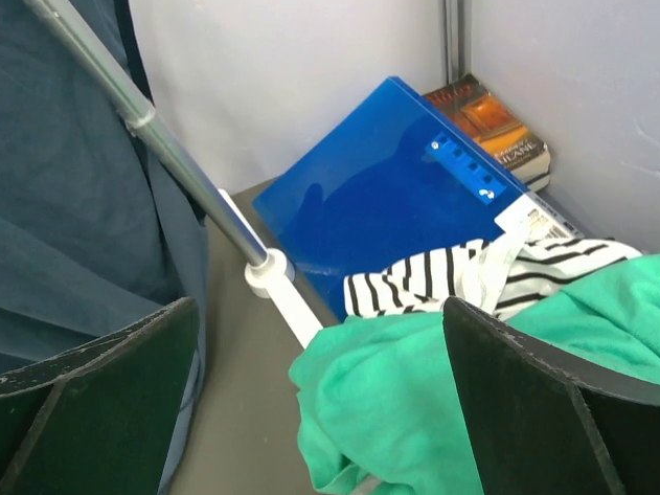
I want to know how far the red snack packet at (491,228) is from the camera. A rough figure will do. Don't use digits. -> Not visible
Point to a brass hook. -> Not in the image
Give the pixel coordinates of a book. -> (497,124)
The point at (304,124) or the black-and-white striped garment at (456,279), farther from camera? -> The point at (304,124)
